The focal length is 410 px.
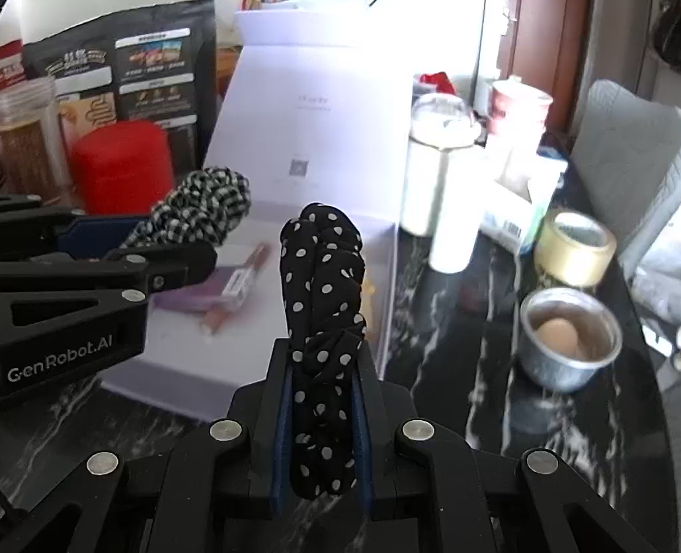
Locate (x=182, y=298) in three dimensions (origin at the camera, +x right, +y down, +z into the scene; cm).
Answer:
(-14.2, 2.1, 34.9)

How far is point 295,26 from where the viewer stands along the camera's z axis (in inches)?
16.68

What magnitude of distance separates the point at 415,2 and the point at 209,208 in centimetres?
93.3

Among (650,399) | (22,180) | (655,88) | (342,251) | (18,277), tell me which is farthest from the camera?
(655,88)

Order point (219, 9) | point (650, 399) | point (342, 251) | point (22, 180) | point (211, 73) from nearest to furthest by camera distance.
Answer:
point (342, 251) < point (22, 180) < point (650, 399) < point (211, 73) < point (219, 9)

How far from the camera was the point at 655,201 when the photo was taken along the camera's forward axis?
439mm

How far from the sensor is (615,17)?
2128mm

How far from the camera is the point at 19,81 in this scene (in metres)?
0.320

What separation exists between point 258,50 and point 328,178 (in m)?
0.210

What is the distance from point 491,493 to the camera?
0.210 feet

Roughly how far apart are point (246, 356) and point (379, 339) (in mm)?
111

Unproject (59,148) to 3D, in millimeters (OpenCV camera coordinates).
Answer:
(-229, -100, 262)

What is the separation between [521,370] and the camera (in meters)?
0.334

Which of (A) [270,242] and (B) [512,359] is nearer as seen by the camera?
(B) [512,359]

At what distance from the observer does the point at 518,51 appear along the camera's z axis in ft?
9.961

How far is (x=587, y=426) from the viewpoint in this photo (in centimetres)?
28.5

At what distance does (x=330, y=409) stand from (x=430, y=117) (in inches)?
14.96

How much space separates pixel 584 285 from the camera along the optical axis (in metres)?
0.427

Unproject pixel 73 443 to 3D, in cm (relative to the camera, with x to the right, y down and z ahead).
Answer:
(-20.1, 13.4, 24.5)

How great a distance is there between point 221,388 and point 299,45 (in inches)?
16.29

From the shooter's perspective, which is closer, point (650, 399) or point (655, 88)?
point (650, 399)

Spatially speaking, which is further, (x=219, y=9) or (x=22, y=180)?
(x=219, y=9)

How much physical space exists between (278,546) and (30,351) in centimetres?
21.3
